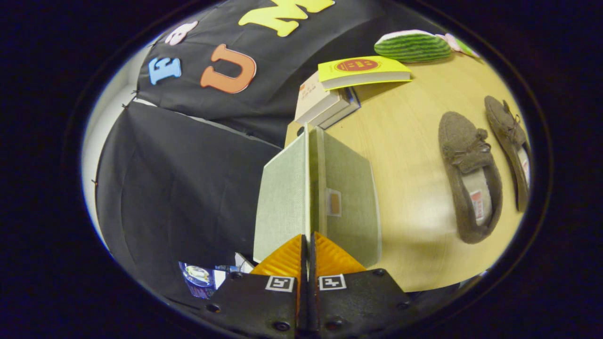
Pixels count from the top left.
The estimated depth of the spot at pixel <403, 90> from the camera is 12.1 inches.
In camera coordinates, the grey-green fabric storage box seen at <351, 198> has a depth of 9.2 inches.
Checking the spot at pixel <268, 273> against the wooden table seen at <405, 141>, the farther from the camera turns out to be the wooden table seen at <405, 141>.
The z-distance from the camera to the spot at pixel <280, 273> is 3.2 inches.
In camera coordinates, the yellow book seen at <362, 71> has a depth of 11.9 inches.
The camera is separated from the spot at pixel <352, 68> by 12.9 inches.
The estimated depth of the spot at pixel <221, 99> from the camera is 28.1 inches.
